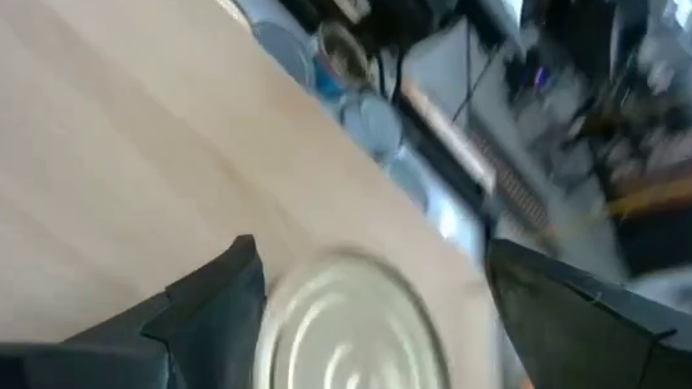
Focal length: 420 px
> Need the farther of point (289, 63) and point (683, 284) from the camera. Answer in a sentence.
Point (683, 284) lies farther out.
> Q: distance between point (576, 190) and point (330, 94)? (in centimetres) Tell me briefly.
Around 456.5 cm, point to point.
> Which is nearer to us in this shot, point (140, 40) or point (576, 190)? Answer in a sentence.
It looks like point (140, 40) is nearer.
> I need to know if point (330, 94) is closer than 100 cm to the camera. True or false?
True
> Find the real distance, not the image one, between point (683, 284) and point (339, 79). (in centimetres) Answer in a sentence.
I get 614.9 cm.
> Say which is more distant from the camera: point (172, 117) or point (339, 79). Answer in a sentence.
Point (339, 79) is the more distant one.
